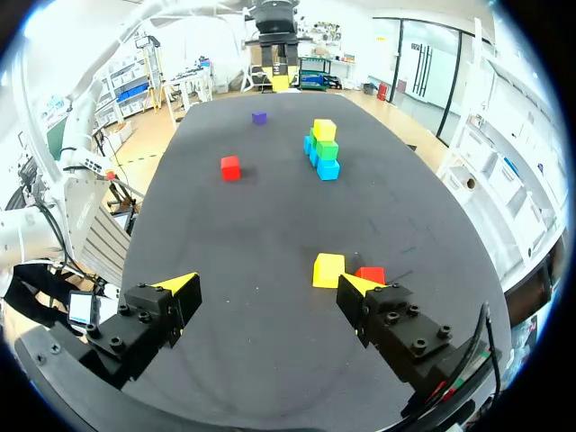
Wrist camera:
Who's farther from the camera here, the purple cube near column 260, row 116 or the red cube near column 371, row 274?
the purple cube
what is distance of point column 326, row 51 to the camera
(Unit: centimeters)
~306.8 cm
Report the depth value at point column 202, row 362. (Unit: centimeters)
~14.3 cm
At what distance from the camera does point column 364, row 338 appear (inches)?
~2.5 in
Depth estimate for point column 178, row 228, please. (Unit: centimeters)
~26.1 cm
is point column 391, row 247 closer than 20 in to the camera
yes
